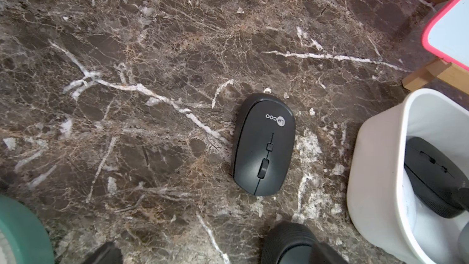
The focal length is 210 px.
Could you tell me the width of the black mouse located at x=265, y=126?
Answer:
Something like 5.8 centimeters.
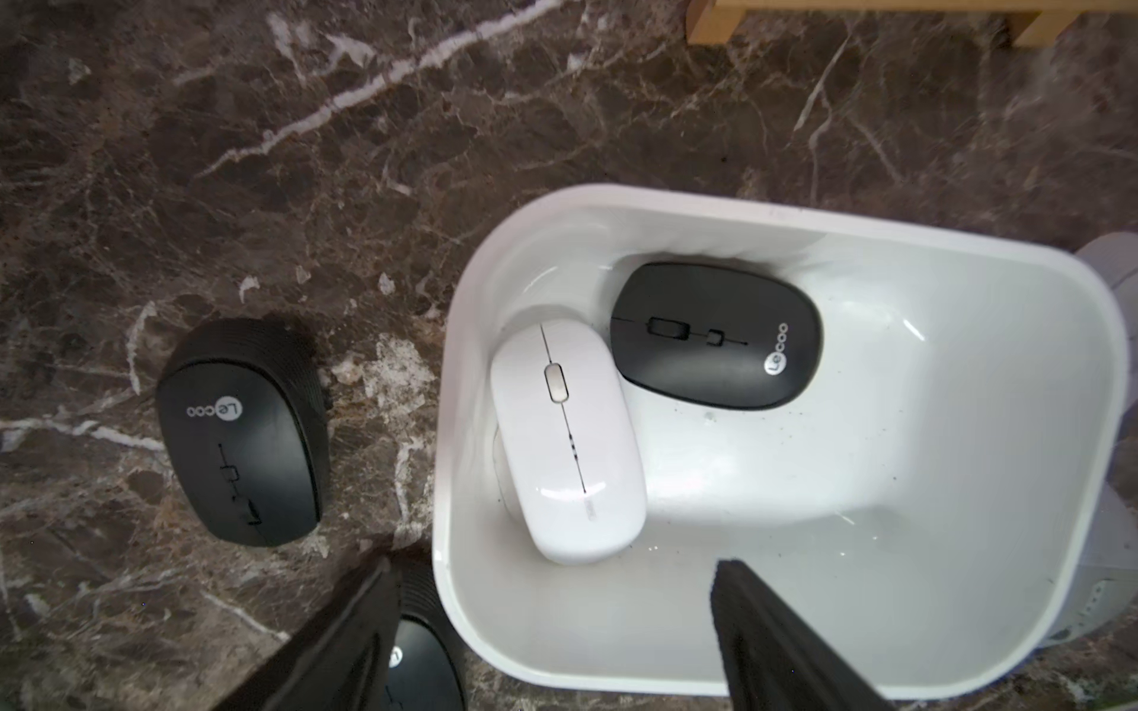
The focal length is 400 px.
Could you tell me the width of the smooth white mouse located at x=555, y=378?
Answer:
Something like 5.5 centimeters.
